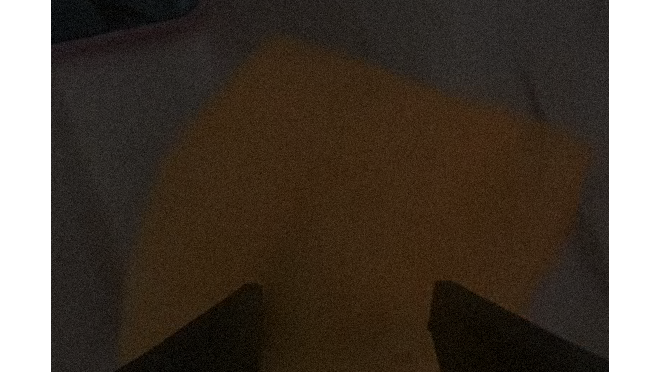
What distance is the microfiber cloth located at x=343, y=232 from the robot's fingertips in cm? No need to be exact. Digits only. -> 2
